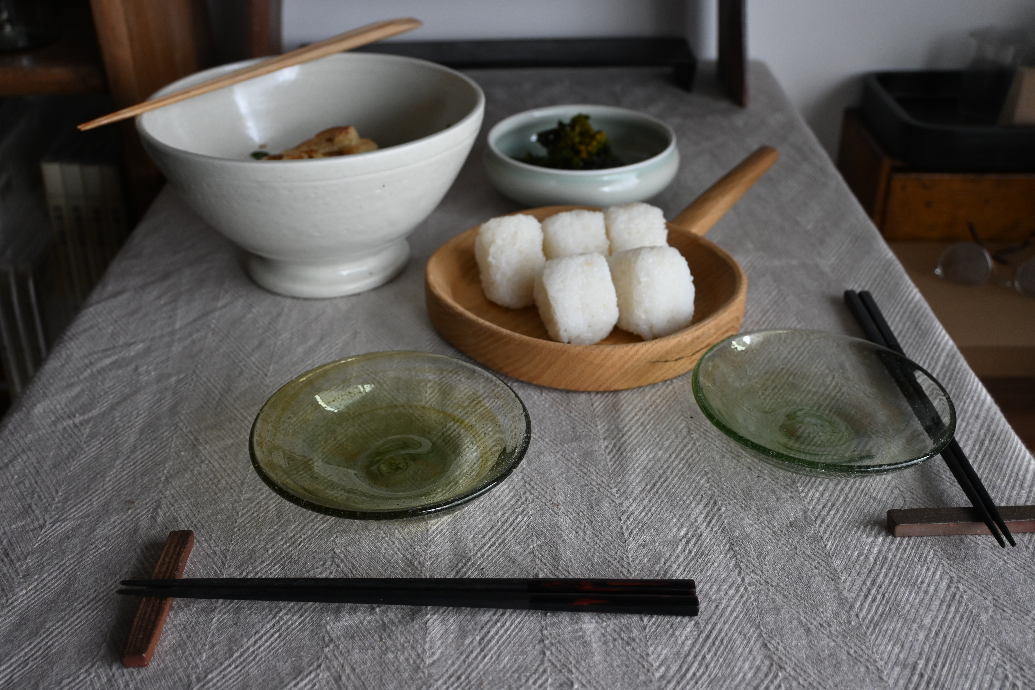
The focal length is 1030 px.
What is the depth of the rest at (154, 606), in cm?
42.2
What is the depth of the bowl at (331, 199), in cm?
66.0
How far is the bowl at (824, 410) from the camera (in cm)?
50.9
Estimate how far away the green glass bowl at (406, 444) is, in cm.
48.7
